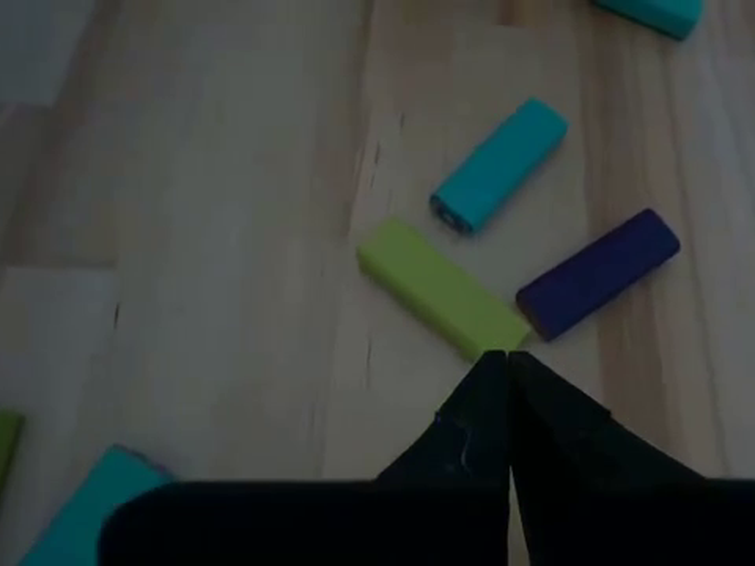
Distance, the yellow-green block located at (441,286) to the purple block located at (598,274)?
6.7 centimetres
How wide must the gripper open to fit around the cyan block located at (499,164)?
2.7 centimetres
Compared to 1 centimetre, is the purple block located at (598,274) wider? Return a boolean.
true
